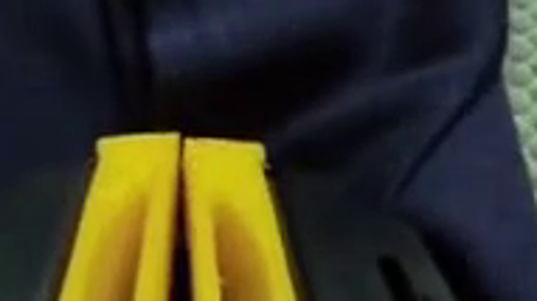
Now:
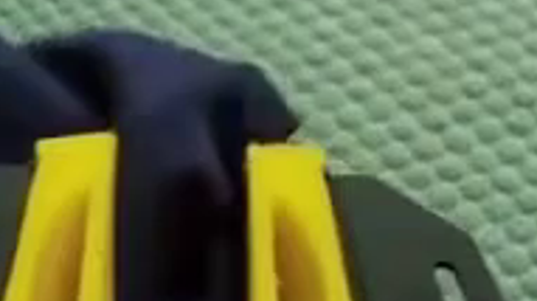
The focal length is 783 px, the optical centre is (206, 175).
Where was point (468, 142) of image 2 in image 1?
out of view
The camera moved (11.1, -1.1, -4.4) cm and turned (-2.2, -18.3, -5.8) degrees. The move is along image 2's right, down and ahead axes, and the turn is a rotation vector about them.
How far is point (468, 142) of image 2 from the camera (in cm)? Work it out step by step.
Same point in image 1: out of view, so can't triangulate
Estimated depth ≈ 17.6 cm
